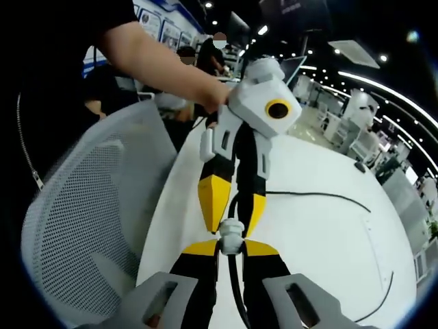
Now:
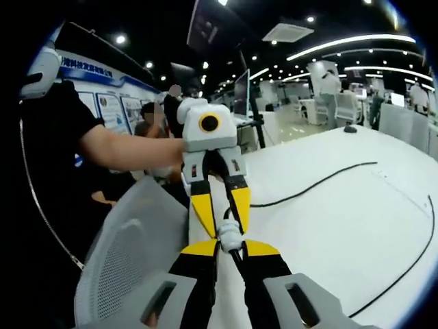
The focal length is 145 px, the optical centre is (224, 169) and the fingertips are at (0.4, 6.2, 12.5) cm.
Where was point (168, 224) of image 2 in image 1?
[151, 160]
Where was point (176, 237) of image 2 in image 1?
[154, 176]
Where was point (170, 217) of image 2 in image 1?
[156, 153]
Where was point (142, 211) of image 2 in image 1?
[130, 135]
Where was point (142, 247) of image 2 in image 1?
[113, 175]
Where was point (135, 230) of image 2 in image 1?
[115, 153]
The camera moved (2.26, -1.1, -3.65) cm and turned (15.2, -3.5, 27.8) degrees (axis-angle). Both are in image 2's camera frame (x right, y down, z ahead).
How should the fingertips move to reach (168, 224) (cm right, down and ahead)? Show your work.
Same point in image 1: (151, 160)
Lens distortion: small
Without the rotation = (151, 160) rotated by (-15.2, 3.5, -27.8) degrees = (172, 231)
Disparity in y = 231 - 224 = 7 px, too small to triangulate
Depth: about 29.8 cm
Right of the camera: about -12.9 cm
Down from the camera: about 12.6 cm
Offset = (right, down, depth) - fingertips = (-12.9, 12.6, 29.8) - (0.4, 6.2, 12.5) = (-13.3, 6.4, 17.3) cm
Between the fingers? no
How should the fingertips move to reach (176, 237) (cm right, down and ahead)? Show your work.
Same point in image 1: (154, 176)
Lens distortion: too large to triangulate
Depth: about 29.1 cm
Right of the camera: about -10.8 cm
Down from the camera: about 15.4 cm
Offset = (right, down, depth) - fingertips = (-10.8, 15.4, 29.1) - (0.4, 6.2, 12.5) = (-11.2, 9.2, 16.6) cm
Between the fingers? no
